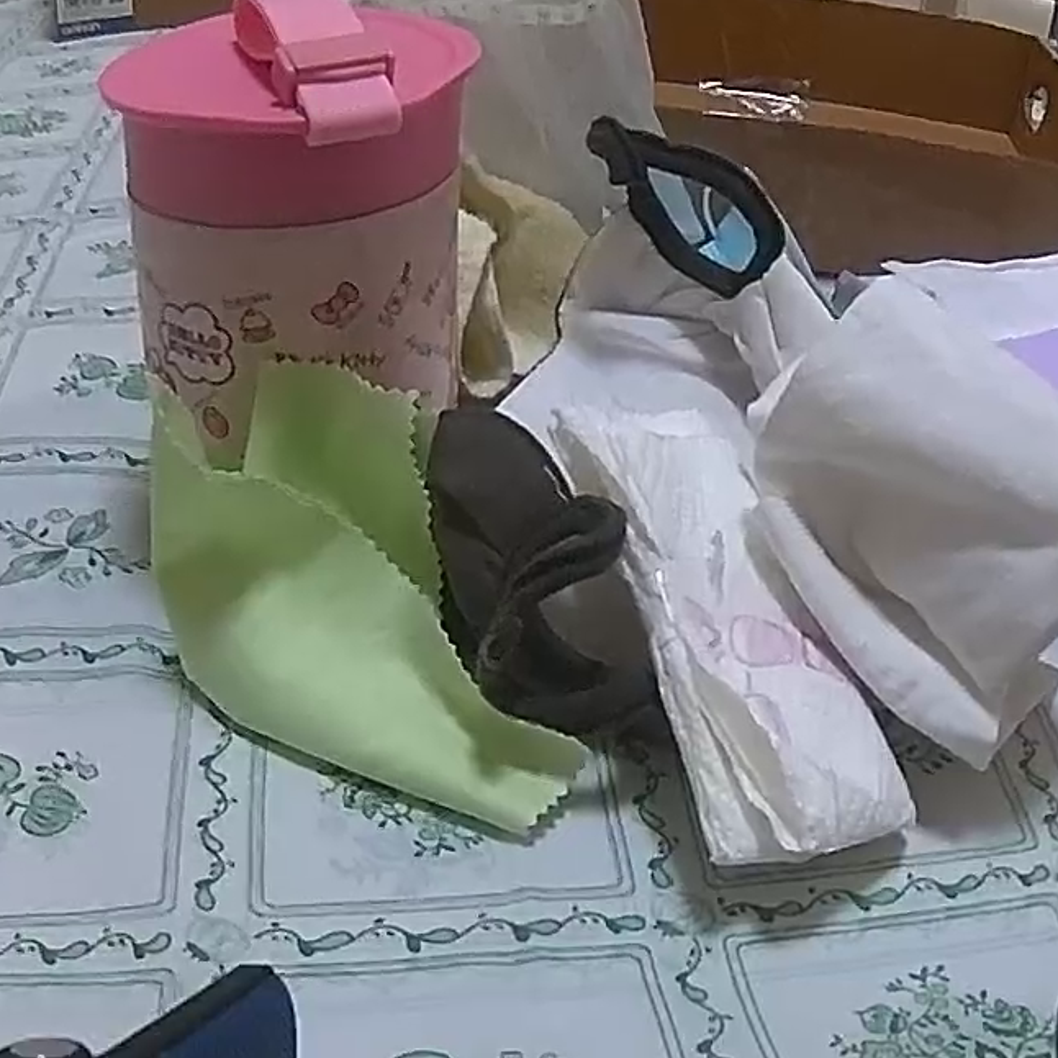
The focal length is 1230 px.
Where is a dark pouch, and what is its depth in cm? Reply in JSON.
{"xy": [533, 598], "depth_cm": 25.3}
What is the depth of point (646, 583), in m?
0.266
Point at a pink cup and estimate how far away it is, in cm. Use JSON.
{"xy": [295, 189], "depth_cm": 24.1}
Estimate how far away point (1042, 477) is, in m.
0.246
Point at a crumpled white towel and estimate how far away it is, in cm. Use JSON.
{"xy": [942, 500], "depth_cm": 25.8}
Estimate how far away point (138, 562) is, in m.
0.312
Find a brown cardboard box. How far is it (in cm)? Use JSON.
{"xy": [893, 140], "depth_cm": 42.8}
